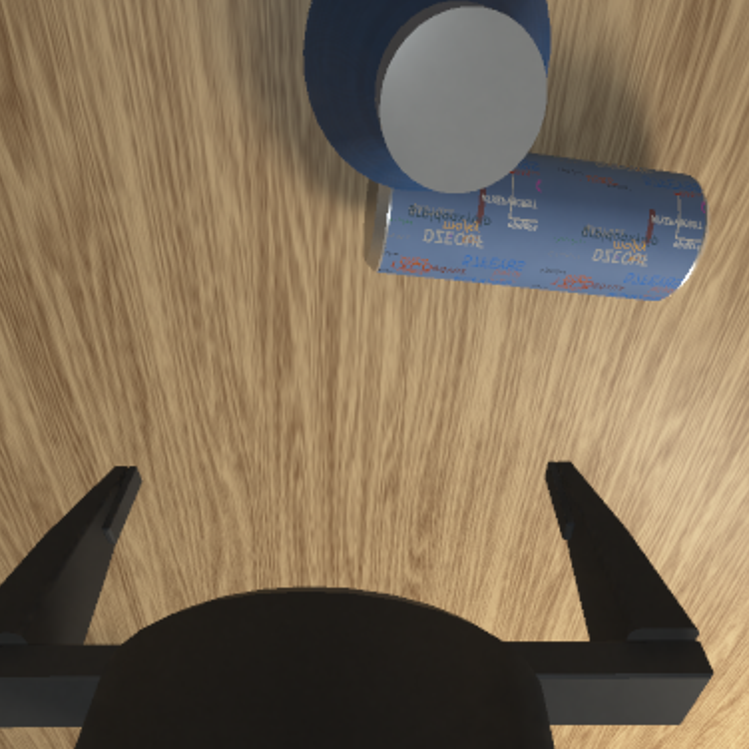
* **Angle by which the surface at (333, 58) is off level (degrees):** 62 deg
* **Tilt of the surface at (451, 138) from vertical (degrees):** 90 deg
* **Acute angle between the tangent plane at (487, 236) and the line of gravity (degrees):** 87 deg
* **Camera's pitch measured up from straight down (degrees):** 34 deg
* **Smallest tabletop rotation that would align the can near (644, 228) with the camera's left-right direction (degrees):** 8 deg
